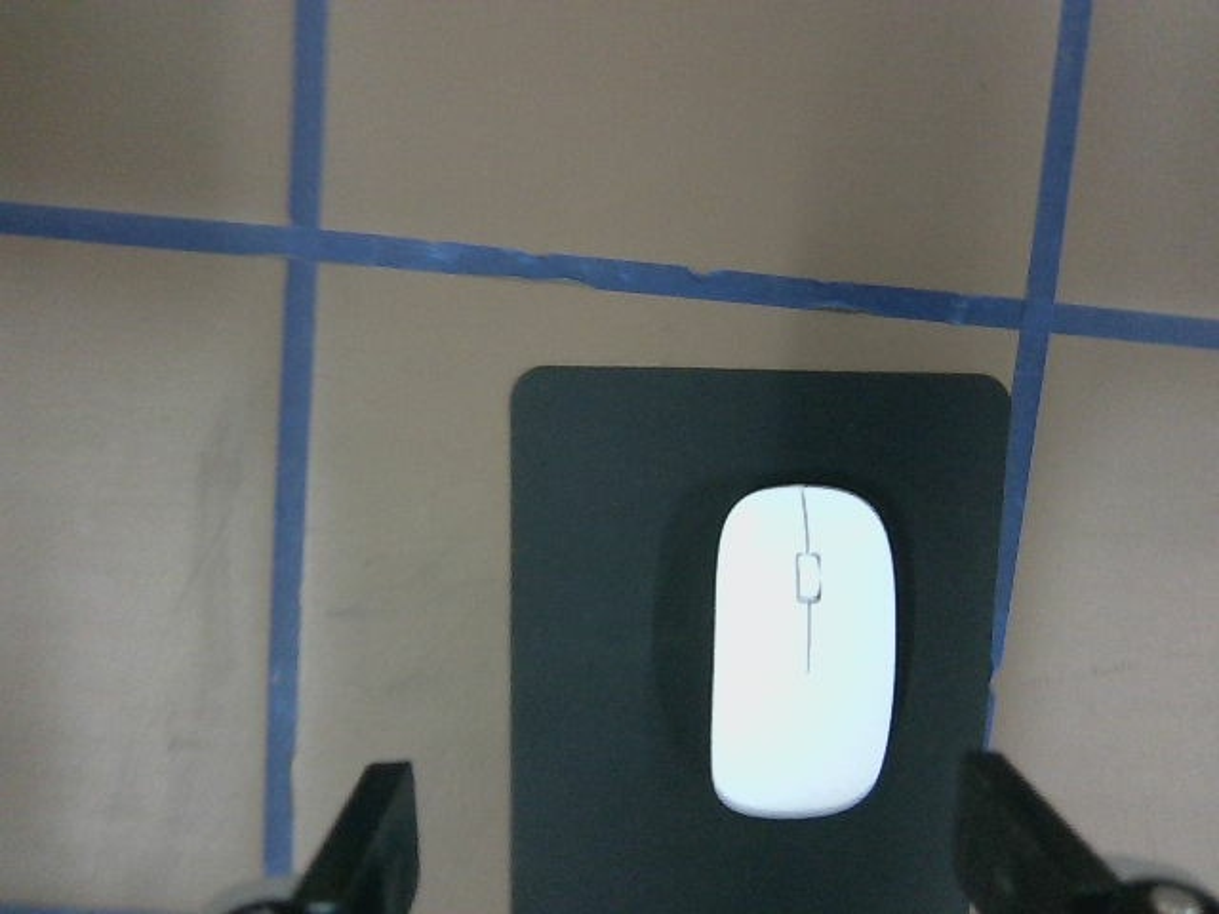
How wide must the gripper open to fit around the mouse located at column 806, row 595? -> ~60 mm
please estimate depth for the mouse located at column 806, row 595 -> ~290 mm
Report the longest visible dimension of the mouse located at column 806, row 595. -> ~113 mm
